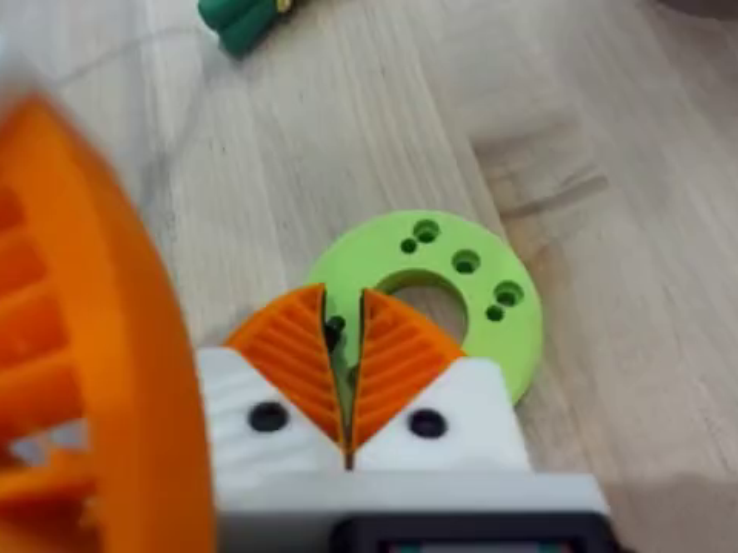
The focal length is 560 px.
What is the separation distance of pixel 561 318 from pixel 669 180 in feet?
0.240

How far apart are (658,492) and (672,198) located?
111 millimetres

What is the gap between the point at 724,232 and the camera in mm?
224

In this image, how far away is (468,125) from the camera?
250mm

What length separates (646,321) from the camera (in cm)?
21.6

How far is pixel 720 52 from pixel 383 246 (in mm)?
168

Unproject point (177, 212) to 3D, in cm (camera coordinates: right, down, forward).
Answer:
(-8.8, -2.9, 25.2)

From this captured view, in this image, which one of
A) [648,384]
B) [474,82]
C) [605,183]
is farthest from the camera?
[474,82]

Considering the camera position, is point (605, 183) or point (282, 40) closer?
point (605, 183)

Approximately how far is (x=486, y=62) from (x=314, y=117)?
8.2 centimetres

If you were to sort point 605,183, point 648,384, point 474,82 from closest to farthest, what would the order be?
point 648,384 → point 605,183 → point 474,82

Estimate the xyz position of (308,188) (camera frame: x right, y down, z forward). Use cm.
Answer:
(-2.7, -3.9, 24.9)

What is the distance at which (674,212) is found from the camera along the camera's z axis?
0.228m

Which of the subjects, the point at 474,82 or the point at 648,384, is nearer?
the point at 648,384

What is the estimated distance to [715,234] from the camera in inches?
8.82

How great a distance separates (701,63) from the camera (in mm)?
248

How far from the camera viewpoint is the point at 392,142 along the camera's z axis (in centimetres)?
25.1

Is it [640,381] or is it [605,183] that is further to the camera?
[605,183]

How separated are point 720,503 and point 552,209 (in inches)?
4.62

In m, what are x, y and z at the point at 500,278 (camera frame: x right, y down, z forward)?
(0.048, 0.001, 0.212)

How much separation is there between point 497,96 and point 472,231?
0.241 ft

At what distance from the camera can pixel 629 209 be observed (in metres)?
0.230

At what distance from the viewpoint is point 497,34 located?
26.3 centimetres
